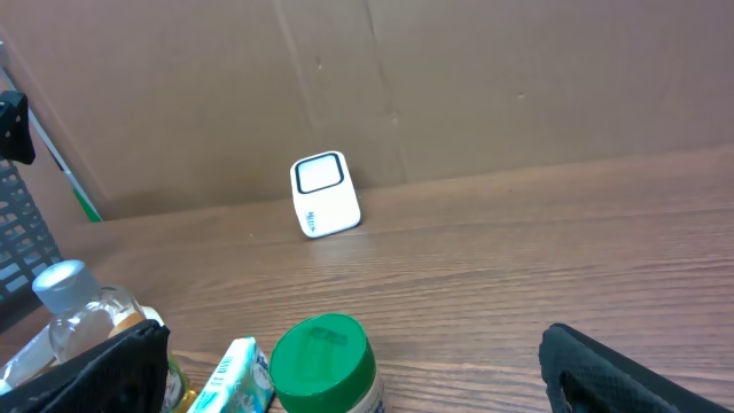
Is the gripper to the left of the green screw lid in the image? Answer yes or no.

No.

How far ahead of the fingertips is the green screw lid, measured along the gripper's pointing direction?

Approximately 9.7 centimetres.

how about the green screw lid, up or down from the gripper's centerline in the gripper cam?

Down.

